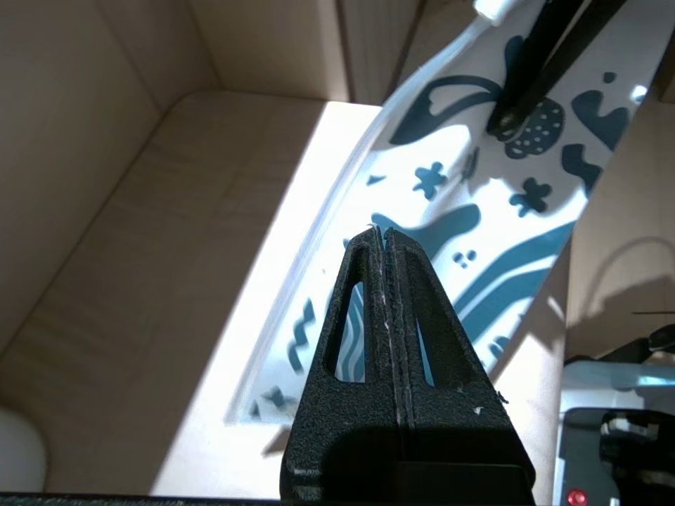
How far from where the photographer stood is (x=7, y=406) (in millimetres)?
295

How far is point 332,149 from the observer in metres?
0.374

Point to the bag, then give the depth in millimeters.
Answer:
(455, 189), 161 millimeters

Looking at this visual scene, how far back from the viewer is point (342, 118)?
15.42 inches

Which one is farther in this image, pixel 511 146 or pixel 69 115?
pixel 69 115

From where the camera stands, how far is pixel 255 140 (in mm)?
392

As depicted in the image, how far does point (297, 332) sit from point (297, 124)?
26.5 centimetres

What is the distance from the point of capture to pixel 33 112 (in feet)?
1.005

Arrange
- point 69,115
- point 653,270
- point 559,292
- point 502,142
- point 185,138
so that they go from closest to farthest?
1. point 502,142
2. point 559,292
3. point 69,115
4. point 185,138
5. point 653,270

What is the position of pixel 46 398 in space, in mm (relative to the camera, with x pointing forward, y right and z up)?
(294, -188, -94)

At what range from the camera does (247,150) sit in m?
0.387

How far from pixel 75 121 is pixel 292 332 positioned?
27.2 centimetres

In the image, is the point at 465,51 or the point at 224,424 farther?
the point at 224,424

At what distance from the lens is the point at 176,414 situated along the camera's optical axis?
0.905ft

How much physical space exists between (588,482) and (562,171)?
679 mm

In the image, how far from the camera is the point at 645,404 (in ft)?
2.308

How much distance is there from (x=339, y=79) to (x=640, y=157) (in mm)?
1215

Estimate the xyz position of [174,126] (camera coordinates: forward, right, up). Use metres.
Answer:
(0.417, -0.148, 0.114)
